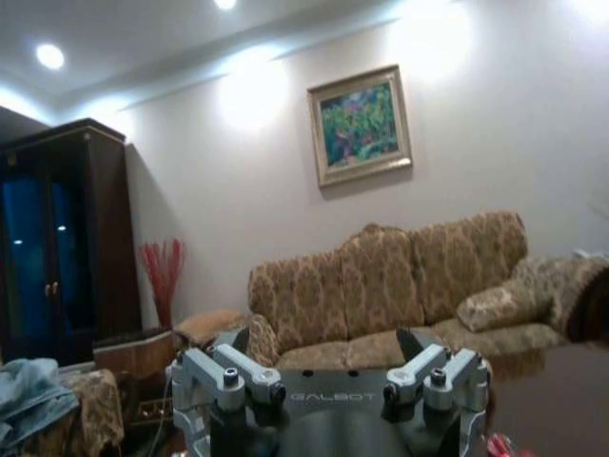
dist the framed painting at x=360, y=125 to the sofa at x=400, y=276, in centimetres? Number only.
103.9
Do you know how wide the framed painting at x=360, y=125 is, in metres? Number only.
0.785
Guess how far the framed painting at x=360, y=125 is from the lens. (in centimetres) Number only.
264.1
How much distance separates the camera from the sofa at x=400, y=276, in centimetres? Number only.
223.1
